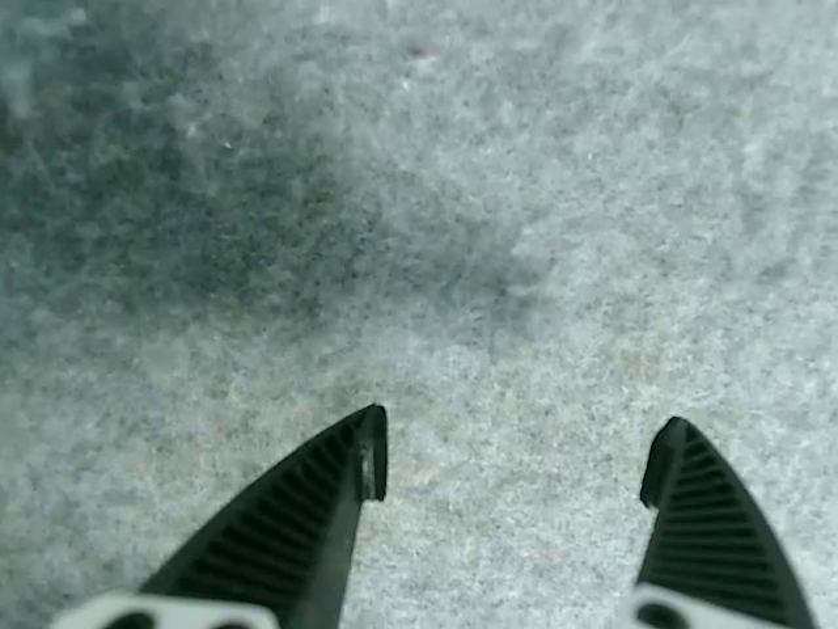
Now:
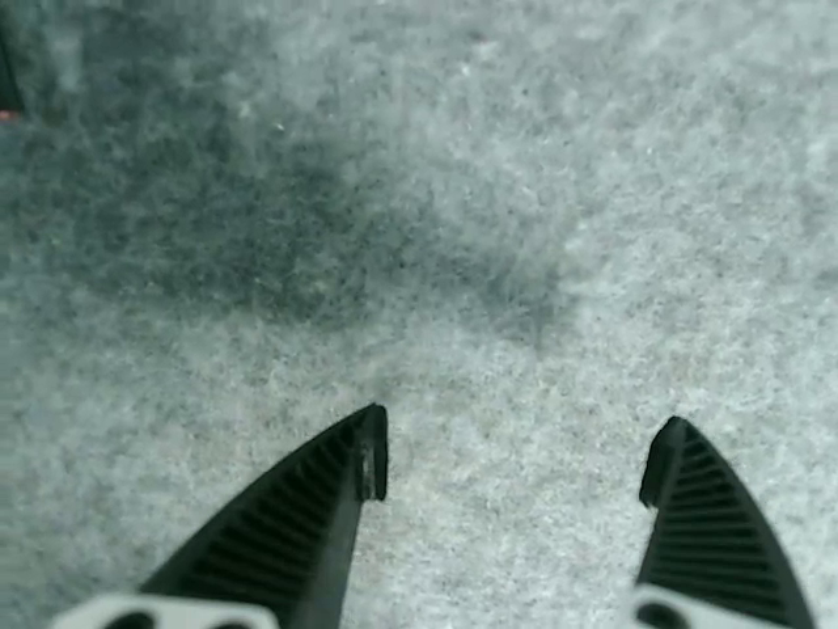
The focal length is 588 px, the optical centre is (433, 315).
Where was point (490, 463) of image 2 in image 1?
[450, 466]
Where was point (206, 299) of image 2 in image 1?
[164, 315]
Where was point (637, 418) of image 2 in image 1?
[592, 417]
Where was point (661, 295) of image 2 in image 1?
[609, 296]
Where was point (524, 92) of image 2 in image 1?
[465, 103]
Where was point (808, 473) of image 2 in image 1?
[763, 465]
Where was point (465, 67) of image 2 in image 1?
[405, 82]
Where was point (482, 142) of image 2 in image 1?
[426, 153]
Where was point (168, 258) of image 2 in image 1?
[125, 276]
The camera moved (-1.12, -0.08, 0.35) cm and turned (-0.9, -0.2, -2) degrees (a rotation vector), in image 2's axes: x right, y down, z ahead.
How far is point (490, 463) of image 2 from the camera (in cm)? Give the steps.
Match in image 1: (450, 466)
Lens distortion: small
Corrected for the turn = (450, 466) rotated by (0.9, 0.2, 2) degrees = (447, 457)
Shift in x = 447 - 490 = -43 px
Pixels from centre = 447 - 433 = 14 px
Depth = (focal length * move right - pixels from centre * move ahead) / shift = (588 * (-1.12) - 14 * 0.35) / (-43) = (-658.56 - 4.9) / (-43) = -663.46 / (-43) = 15.4 cm
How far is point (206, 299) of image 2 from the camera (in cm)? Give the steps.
Match in image 1: (164, 315)
Lens distortion: small
Corrected for the turn = (164, 315) rotated by (0.9, 0.2, 2) degrees = (167, 296)
Shift in x = 167 - 206 = -39 px
Pixels from centre = 167 - 433 = -266 px
Depth = (focal length * move right - pixels from centre * move ahead) / shift = (588 * (-1.12) - (-266) * 0.35) / (-39) = (-658.56 - (-93.1)) / (-39) = -565.46 / (-39) = 14.5 cm
